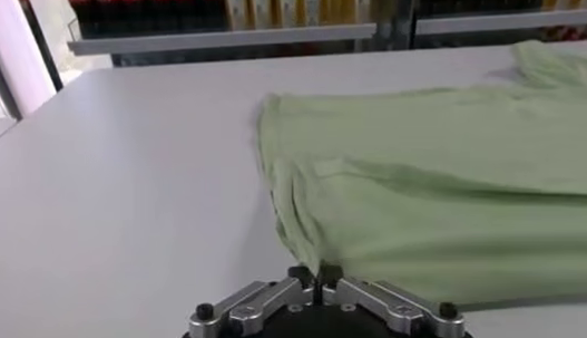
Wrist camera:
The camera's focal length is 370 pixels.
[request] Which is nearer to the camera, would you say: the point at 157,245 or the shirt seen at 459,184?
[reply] The closer one is the point at 157,245.
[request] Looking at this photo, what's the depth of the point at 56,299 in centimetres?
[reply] About 21.9 cm from the camera.
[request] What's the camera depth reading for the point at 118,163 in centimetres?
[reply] About 33.7 cm.
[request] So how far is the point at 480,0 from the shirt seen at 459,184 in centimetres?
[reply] About 100.6 cm, straight-line.
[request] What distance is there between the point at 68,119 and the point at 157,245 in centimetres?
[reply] ~24.8 cm
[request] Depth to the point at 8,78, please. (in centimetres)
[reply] The depth is 171.3 cm.
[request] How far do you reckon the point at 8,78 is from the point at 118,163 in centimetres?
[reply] 185.3 cm
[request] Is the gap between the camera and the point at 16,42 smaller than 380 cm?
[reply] Yes
